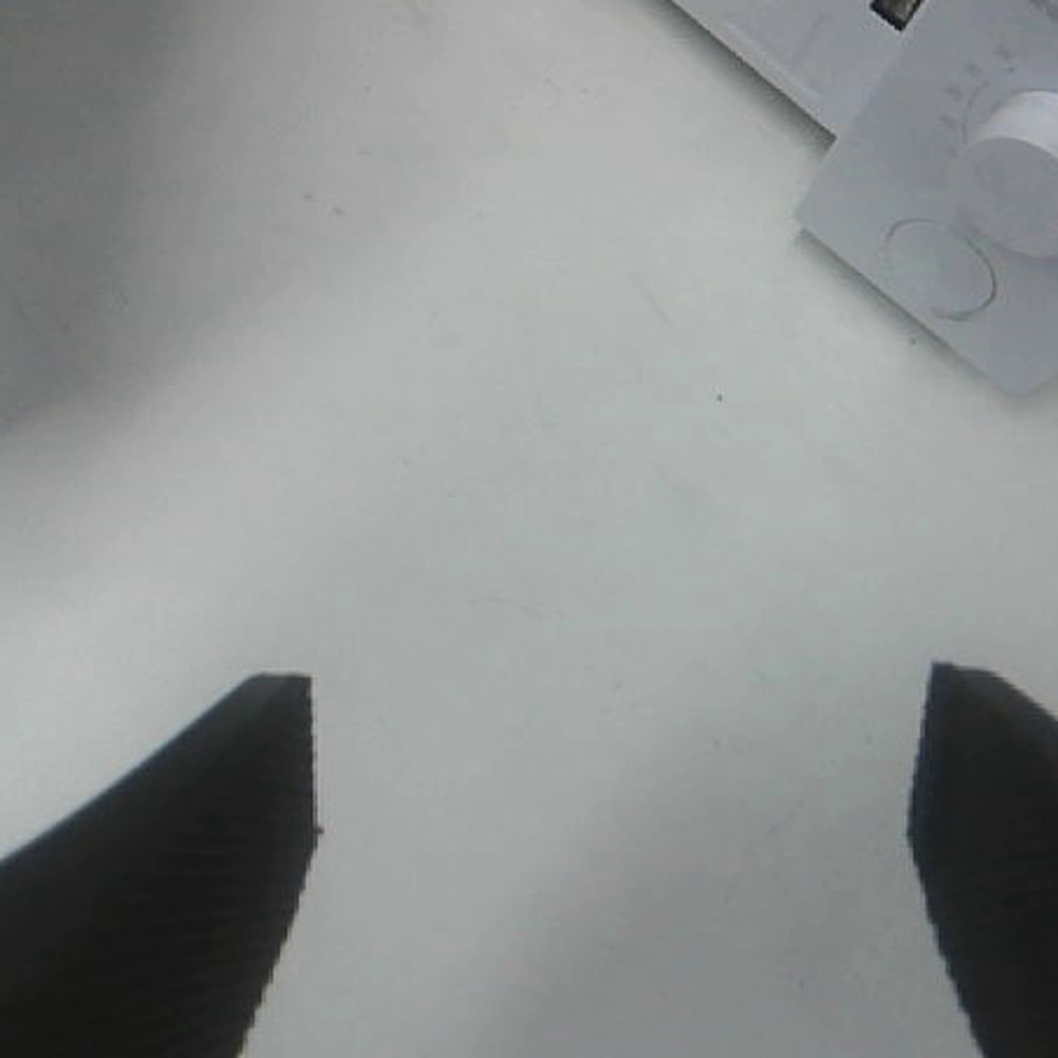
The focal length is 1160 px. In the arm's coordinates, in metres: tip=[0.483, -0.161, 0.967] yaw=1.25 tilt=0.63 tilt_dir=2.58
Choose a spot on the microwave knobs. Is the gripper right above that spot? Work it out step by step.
Microwave knobs: at (1049, 159)
Where the gripper would land: (468, 745)
Error right in the picture ≈ 0.123 m
Error up in the picture ≈ 0.134 m
Picture right, in the arm's axes = (cos(yaw), sin(yaw)) = (cos(1.25), sin(1.25)) = (0.315, 0.949)
Picture up, in the arm's axes = (-sin(yaw), cos(yaw)) = (-0.949, 0.315)
Move = error right × picture right + error up × picture up = 0.123 × (0.315, 0.949) + 0.134 × (-0.949, 0.315) = (-0.088, 0.159) m
Goal = tip + move = (0.483, -0.161) + (-0.088, 0.159) = (0.395, -0.002) m
Length of the move = √((-0.088)² + 0.159²) = 0.182 m
Lined up (within 0.02 m)? 0.182 ≥ 0.02, so no
